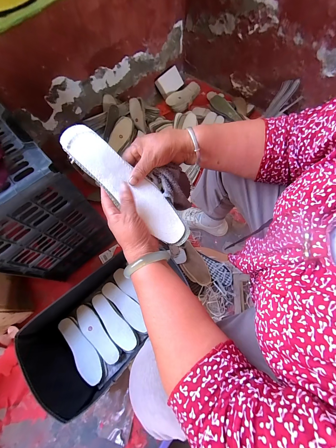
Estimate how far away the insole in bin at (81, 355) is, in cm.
66.0
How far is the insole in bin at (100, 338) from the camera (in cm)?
66.4
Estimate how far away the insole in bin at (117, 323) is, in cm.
67.3
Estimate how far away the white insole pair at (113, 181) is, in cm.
32.1
